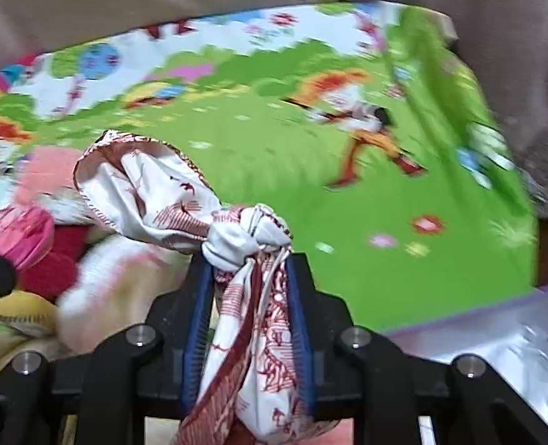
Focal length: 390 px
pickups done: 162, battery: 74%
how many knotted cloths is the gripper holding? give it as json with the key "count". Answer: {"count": 1}
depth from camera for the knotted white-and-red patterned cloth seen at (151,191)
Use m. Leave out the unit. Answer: 0.123
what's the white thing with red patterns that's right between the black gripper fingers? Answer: it's a piece of patterned cloth tied in a knot.
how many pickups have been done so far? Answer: 162 pickups have been done so far.
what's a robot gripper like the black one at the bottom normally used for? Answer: it's used for grabbing, holding and moving objects.
